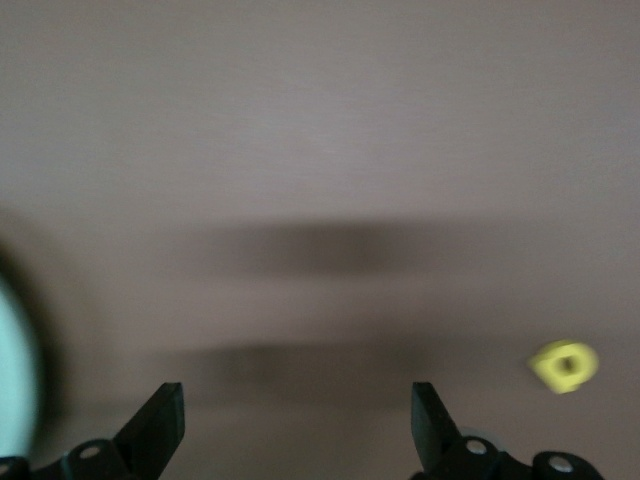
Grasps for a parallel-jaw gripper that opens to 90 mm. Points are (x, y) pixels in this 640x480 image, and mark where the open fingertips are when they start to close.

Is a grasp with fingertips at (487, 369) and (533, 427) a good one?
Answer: No

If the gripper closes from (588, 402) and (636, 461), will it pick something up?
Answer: No

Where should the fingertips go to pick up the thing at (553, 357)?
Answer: [[531, 395], [589, 329]]

